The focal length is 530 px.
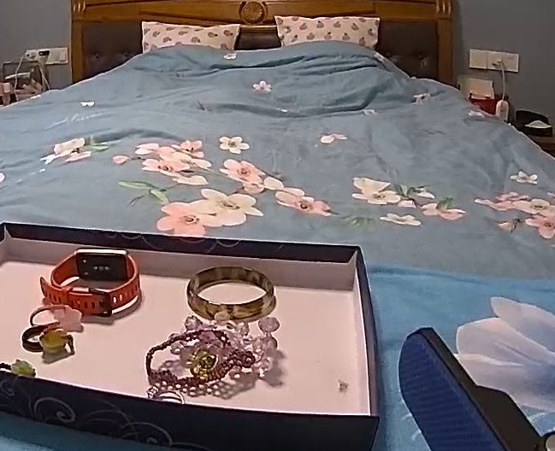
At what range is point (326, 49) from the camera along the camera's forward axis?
1.993 m

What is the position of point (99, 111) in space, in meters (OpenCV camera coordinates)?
(-0.441, -0.286, 1.240)

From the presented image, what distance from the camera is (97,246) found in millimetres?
407

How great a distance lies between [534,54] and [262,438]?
8.221ft

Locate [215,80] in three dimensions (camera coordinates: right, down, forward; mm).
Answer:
(-210, -511, 1799)

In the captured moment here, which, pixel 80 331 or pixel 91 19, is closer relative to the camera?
pixel 80 331

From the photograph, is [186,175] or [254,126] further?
[254,126]

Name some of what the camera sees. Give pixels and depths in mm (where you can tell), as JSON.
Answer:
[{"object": "purple beaded bracelet", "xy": [212, 360]}, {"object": "small black ring", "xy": [34, 336]}, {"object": "gold bangle", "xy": [231, 293]}, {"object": "orange watch", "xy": [94, 280]}, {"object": "shallow navy tray", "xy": [165, 419], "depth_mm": 231}, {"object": "bed", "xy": [268, 150], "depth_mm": 1039}]

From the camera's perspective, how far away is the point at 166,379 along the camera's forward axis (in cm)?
28.6

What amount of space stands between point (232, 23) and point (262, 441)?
221.9cm

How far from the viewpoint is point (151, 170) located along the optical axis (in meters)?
0.761

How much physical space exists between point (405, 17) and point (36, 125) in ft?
5.329

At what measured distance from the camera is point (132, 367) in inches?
11.64

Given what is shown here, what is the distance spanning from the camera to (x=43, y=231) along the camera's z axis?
410 millimetres

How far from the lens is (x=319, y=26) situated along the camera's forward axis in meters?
2.054

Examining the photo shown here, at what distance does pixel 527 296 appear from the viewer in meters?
0.382

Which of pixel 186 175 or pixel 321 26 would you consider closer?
pixel 186 175

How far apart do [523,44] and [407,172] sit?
167.1 cm
